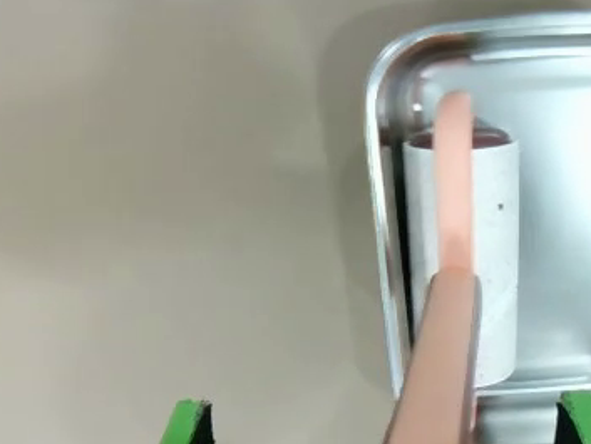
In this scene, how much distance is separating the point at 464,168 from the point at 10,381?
1.053 feet

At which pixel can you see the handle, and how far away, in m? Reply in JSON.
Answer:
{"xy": [436, 419], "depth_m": 0.138}

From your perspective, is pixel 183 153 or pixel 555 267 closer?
pixel 555 267

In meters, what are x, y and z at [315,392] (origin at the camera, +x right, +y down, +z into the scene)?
(0.009, 0.088, 0.308)

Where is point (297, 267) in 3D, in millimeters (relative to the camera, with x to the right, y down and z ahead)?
(1, 21, 290)

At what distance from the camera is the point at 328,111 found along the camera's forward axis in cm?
26.5

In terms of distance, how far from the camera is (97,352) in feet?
1.102

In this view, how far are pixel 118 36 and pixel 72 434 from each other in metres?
0.247

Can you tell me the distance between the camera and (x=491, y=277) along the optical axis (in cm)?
22.1

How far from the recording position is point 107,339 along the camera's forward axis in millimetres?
331

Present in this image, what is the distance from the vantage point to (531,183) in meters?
0.251

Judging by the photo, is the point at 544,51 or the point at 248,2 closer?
the point at 544,51

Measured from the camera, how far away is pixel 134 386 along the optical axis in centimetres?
33.6

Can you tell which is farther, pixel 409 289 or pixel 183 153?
pixel 183 153

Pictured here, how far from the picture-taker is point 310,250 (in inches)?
11.26

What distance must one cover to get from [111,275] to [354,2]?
0.612 feet

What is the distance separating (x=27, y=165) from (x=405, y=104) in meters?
0.209

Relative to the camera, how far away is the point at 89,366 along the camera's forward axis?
0.340 meters
